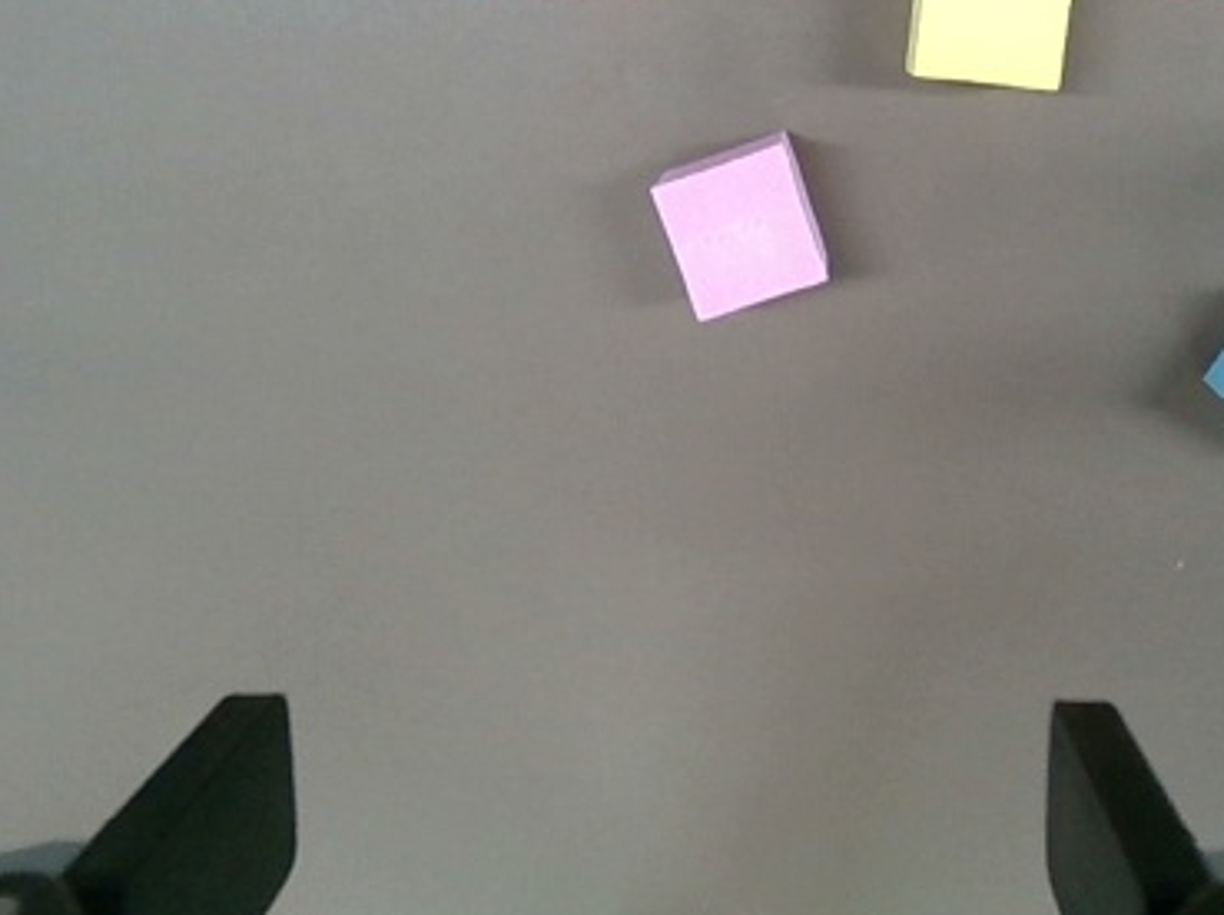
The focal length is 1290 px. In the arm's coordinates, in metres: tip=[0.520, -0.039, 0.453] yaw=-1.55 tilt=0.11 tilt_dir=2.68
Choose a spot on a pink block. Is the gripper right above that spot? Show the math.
Pink block: at (734, 210)
Going straight down, the gripper lands at: (772, 263)
Gap right in the picture ≈ -0.015 m
Gap up in the picture ≈ 0.024 m
Picture right, in the arm's axes = (cos(yaw), sin(yaw)) = (cos(-1.55), sin(-1.55)) = (0.021, -1.000)
Picture up, in the arm's axes = (-sin(yaw), cos(yaw)) = (1.000, 0.021)
Move = gap right × picture right + gap up × picture up = -0.015 × (0.021, -1.000) + 0.024 × (1.000, 0.021) = (0.024, 0.016) m
Target = tip + move = (0.520, -0.039) + (0.024, 0.016) = (0.544, -0.023) m
Distance to move = √(0.024² + 0.016²) = 0.029 m
Lined up (within 0.02 m)? 0.029 ≥ 0.02, so no
